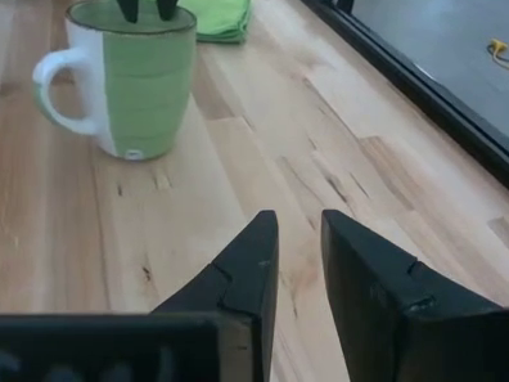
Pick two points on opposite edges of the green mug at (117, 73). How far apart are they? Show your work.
Real span ≈ 9.7 cm
Edge pixels: (46, 55), (189, 92)
Span in pixels = √((189 - 46)² + (92 - 55)²) = 148 px
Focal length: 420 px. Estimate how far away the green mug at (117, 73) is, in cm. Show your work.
Distance from the camera = focal length · real span / span in pixels = 420 · 9.7 / 148 = 27.5 cm
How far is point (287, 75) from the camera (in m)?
0.465
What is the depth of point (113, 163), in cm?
33.0
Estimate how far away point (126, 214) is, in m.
0.292
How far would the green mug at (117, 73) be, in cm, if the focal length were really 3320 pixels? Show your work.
Distance from the camera = focal length · real span / span in pixels = 3320 · 9.7 / 148 = 217.6 cm
